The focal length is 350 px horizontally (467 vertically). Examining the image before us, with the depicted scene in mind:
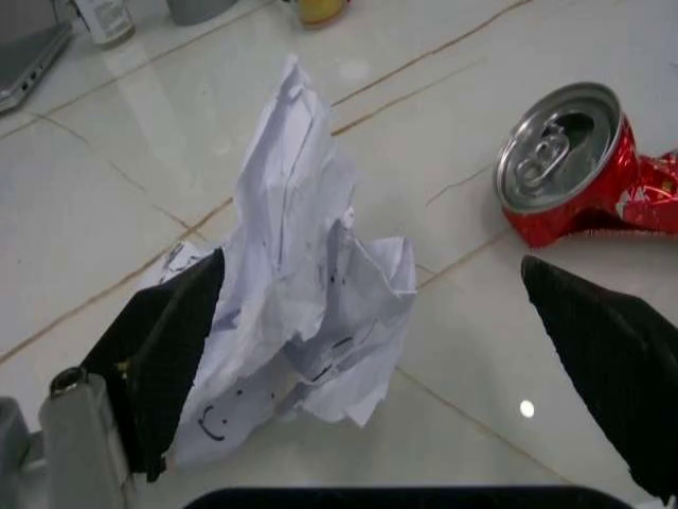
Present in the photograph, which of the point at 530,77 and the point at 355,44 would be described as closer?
the point at 530,77

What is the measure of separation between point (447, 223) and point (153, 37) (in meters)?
0.455

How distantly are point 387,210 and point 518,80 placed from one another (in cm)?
13.1

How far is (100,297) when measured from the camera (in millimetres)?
218

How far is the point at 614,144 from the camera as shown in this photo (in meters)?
0.134

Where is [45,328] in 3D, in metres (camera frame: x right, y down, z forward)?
(-0.184, 0.035, 0.214)

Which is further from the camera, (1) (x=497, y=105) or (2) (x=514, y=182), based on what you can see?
(1) (x=497, y=105)

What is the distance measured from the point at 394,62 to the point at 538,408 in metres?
0.233

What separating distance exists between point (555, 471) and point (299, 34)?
0.354 meters

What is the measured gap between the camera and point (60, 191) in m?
0.297

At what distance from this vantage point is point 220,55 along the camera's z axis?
37.5 cm

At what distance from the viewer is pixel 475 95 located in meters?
0.245

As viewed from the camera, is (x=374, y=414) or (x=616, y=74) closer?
(x=374, y=414)

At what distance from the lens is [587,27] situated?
0.260 meters

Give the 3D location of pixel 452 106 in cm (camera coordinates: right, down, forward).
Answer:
(8.3, -7.9, 24.4)

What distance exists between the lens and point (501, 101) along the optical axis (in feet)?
0.771

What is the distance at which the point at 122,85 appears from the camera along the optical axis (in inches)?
15.40

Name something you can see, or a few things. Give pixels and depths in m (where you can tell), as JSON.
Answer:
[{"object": "crumpled white paper", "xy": [307, 308]}, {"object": "tabletop", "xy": [127, 191], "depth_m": 0.274}, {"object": "crushed red can", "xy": [576, 171], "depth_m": 0.144}]
